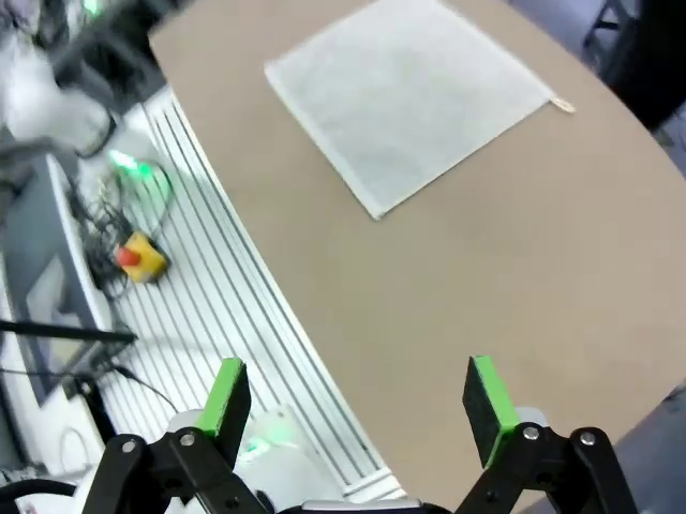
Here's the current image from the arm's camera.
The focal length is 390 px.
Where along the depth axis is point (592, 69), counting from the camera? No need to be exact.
52 inches

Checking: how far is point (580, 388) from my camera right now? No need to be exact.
16 inches

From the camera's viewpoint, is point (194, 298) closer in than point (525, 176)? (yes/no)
no

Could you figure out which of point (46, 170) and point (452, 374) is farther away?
point (46, 170)

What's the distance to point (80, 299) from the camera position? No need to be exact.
28 inches

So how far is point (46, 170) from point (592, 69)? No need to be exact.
82 inches

